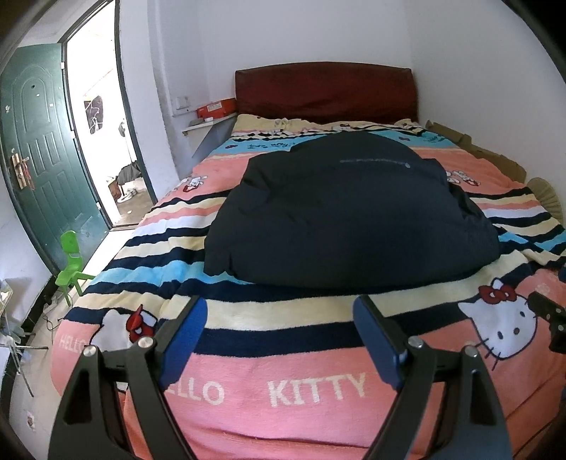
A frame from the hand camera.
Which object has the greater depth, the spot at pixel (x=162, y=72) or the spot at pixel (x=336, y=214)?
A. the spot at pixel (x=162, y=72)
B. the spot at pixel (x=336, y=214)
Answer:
A. the spot at pixel (x=162, y=72)
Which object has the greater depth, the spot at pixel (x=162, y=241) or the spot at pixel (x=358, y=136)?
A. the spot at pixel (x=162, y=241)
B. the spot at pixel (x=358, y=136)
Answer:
A. the spot at pixel (x=162, y=241)
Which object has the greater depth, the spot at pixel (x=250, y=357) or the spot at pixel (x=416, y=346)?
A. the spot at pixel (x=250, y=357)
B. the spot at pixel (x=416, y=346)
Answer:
A. the spot at pixel (x=250, y=357)
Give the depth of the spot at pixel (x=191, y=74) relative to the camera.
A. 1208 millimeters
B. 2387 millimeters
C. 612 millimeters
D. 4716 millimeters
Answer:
A. 1208 millimeters
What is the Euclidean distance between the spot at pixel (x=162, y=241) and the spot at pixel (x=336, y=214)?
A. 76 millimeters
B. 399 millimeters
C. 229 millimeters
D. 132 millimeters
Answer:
B. 399 millimeters
